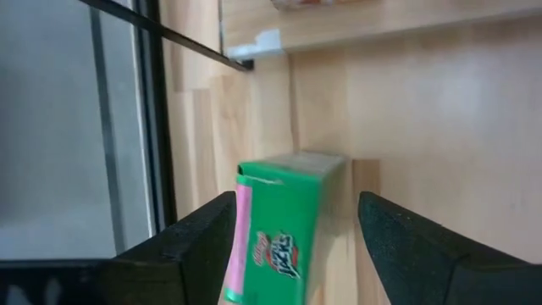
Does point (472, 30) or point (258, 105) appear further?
point (258, 105)

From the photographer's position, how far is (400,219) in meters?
0.08

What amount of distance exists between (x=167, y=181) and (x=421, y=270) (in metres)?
0.27

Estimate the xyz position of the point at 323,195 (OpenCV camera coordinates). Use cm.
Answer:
(2.3, 1.8, 12.6)

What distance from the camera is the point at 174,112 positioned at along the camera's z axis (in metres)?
0.29

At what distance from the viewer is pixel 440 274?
0.06m

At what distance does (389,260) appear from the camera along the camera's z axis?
0.08 metres

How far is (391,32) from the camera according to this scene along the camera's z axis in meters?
0.17

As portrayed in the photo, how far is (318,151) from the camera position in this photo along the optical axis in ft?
0.78

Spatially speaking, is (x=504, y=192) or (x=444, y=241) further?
(x=504, y=192)

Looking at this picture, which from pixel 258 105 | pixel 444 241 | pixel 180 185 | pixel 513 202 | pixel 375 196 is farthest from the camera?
pixel 180 185

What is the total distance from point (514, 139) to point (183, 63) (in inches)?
11.30

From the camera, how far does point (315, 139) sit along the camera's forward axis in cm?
23.8

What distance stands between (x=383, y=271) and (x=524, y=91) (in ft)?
0.61

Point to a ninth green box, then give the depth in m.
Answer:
(284, 228), 0.122 m

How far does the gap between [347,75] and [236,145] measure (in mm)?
118

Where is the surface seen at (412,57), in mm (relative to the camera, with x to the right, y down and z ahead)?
(105, -74, 207)

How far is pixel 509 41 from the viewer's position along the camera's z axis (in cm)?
18.5
